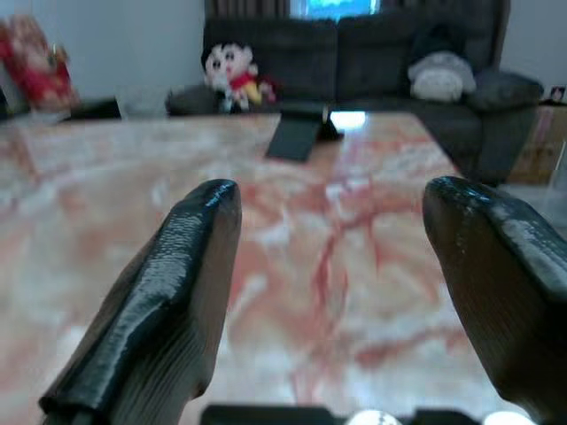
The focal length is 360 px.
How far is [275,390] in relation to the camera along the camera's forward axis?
0.196m

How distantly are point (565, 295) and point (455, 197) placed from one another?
3.2 cm

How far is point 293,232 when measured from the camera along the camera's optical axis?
13.27 inches

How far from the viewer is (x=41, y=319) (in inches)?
10.06

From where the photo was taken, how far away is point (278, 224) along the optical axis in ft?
1.154

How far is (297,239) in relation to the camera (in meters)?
0.326

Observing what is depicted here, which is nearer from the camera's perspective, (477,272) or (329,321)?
(477,272)

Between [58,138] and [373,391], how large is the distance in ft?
2.580

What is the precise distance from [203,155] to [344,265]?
1.061 ft

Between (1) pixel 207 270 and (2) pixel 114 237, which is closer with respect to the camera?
(1) pixel 207 270

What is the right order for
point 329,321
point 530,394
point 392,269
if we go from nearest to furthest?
point 530,394 < point 329,321 < point 392,269

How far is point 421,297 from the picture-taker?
0.829 ft

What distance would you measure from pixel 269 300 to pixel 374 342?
77 mm

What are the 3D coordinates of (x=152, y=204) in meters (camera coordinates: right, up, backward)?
(-0.144, 0.003, -0.400)

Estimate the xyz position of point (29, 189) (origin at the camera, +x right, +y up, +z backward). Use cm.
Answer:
(-32.6, 2.3, -46.5)

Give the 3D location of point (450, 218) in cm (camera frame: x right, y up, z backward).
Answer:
(4.0, -0.3, -8.5)

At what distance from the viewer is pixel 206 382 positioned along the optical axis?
71 mm

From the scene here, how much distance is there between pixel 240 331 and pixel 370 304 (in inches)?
3.59

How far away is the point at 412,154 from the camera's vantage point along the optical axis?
0.497m

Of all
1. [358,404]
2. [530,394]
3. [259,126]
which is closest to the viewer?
[530,394]

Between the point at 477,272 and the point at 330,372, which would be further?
the point at 330,372

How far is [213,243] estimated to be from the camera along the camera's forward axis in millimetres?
69

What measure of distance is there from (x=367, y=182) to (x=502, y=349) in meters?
0.366
